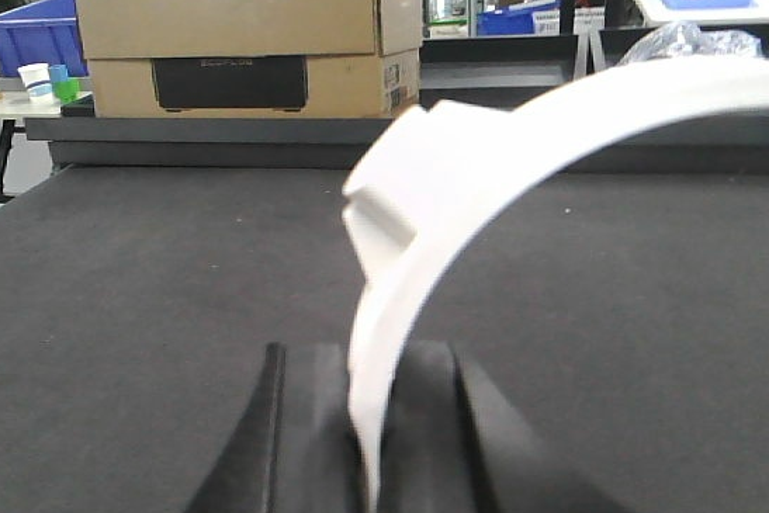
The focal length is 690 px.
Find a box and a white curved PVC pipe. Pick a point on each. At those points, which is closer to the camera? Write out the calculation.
Box: at (288, 37), depth ~ 94.8 cm
White curved PVC pipe: at (454, 163), depth ~ 9.8 cm
Comparison: 9.8 < 94.8
Closer: white curved PVC pipe
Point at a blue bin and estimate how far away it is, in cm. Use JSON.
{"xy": [38, 31], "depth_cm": 164.3}
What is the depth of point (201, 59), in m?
0.996
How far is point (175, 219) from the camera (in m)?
0.886
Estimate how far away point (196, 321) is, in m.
0.671
